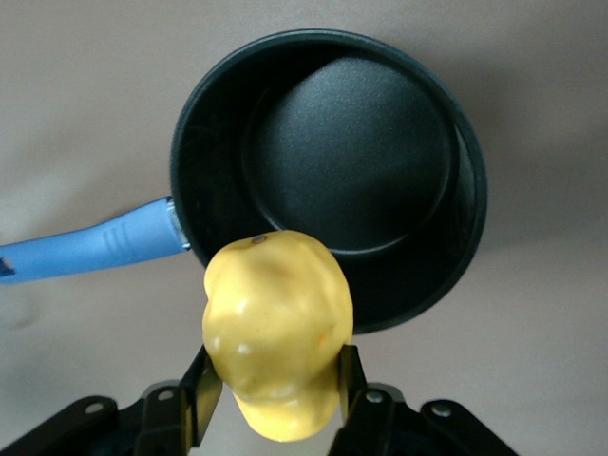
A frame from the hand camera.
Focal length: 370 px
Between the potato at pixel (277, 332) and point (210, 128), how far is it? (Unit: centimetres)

approx. 14.2 cm

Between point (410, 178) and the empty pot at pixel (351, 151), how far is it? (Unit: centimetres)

approx. 4.4 cm

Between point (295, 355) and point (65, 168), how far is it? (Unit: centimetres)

approx. 31.4 cm

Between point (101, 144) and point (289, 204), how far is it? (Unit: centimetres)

approx. 17.6 cm

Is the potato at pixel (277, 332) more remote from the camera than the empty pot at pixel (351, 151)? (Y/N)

N

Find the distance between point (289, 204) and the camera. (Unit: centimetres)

approx. 27.7 cm

